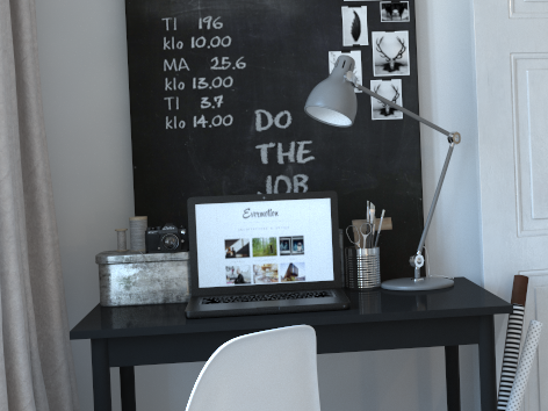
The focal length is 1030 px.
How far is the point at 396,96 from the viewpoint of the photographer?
3.40 m

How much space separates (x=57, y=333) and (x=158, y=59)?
926 millimetres

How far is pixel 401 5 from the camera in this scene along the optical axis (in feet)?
11.1

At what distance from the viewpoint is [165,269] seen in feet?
10.2

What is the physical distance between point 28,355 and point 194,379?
72cm

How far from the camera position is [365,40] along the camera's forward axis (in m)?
3.39

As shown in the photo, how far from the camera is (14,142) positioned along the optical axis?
2.95m

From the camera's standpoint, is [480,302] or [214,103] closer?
[480,302]

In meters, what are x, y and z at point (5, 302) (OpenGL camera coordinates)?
(-0.69, -0.25, -2.75)

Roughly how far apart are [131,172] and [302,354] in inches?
53.6

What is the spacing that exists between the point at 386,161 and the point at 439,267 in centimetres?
41

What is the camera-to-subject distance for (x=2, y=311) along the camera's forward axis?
276 cm

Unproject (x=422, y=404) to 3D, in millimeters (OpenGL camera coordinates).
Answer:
(507, -681, -3514)

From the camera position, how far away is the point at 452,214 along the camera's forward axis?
3484 millimetres

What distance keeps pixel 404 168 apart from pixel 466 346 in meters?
0.65

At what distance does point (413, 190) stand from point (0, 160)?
1359 millimetres

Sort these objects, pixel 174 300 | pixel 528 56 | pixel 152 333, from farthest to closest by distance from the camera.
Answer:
pixel 528 56 > pixel 174 300 > pixel 152 333

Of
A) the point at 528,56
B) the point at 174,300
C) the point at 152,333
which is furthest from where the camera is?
the point at 528,56

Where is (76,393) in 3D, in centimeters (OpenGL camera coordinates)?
(-62, -59, -334)

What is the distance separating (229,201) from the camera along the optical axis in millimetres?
3081

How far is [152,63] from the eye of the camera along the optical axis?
11.1 ft

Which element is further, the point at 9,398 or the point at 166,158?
the point at 166,158

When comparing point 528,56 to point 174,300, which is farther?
point 528,56
